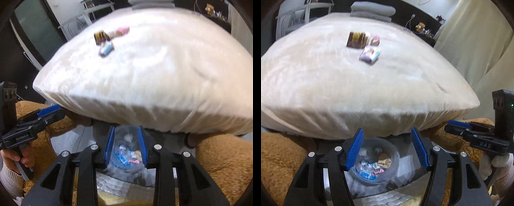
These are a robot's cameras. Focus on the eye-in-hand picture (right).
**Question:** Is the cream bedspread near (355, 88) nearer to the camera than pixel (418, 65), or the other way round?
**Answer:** the cream bedspread near (355, 88)

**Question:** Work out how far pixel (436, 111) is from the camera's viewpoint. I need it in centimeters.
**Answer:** 28.5 cm

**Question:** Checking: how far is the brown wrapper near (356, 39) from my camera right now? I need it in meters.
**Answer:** 0.246 m

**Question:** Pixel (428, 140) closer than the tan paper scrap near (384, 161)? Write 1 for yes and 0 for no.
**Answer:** 1

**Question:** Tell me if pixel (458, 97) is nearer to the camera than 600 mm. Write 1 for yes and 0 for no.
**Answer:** 1

